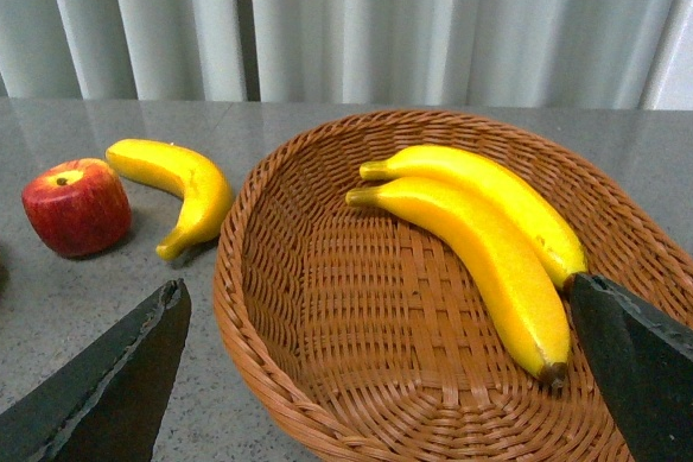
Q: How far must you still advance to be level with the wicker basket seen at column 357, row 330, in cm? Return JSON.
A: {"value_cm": 12.1}
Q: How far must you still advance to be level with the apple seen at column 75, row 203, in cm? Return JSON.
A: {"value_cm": 20.1}
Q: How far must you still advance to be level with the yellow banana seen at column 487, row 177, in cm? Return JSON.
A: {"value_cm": 23.9}
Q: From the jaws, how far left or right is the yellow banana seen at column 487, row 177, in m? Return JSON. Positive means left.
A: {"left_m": -0.113}
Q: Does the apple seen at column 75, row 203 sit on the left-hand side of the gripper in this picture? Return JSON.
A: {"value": true}
